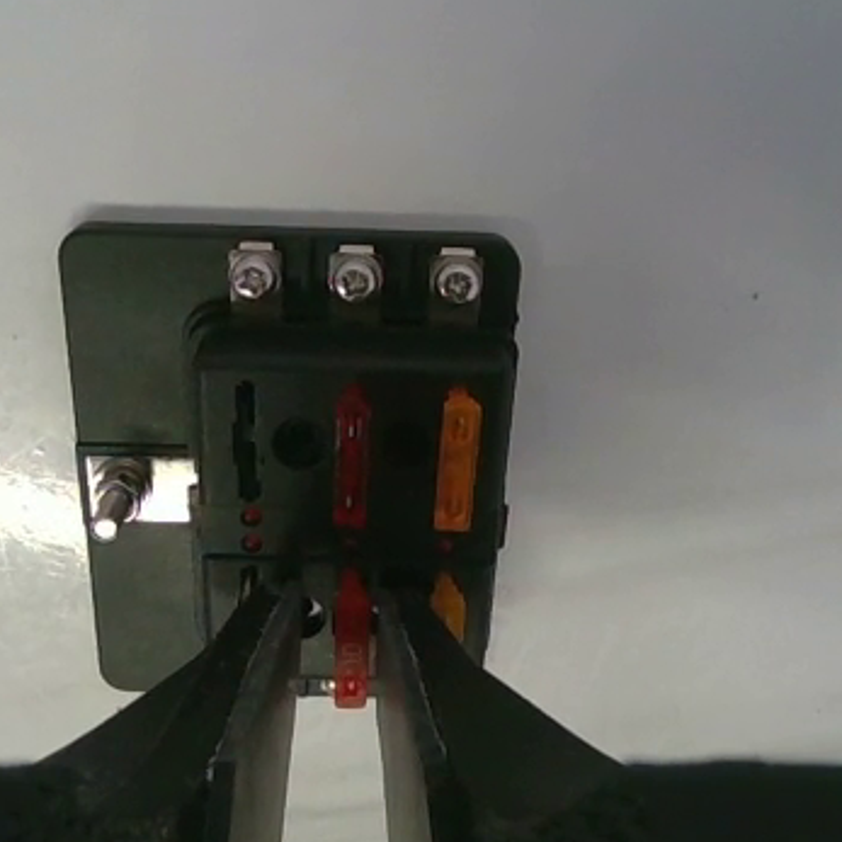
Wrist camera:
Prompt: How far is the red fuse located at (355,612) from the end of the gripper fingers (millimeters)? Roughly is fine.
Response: 6

